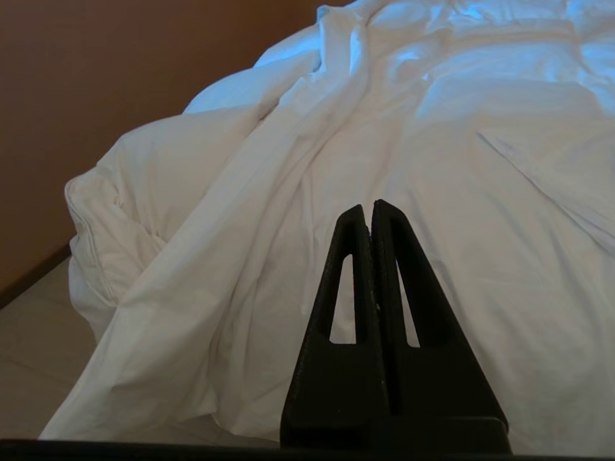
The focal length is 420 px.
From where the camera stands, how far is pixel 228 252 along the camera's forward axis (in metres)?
0.53

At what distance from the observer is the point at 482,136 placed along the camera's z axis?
0.58 metres

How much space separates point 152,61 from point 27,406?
1.28 meters

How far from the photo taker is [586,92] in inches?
28.49

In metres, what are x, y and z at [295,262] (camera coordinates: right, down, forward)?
(-0.016, 0.042, 0.542)

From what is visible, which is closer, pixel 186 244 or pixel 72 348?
pixel 186 244

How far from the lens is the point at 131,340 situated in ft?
1.65

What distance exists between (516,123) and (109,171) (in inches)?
23.70

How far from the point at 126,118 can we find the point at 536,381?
1.62 metres

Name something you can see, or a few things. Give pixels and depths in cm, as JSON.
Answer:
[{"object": "duvet", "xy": [434, 192], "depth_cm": 51.3}]

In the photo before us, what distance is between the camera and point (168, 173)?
61.3 centimetres

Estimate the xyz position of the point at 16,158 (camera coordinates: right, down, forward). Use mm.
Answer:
(-867, -215, 1286)

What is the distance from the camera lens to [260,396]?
625 millimetres

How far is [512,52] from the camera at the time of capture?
3.013 ft

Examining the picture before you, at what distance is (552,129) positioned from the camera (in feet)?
1.84

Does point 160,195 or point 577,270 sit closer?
point 577,270

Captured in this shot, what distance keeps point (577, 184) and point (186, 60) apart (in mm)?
1752

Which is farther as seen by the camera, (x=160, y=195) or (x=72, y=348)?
(x=72, y=348)
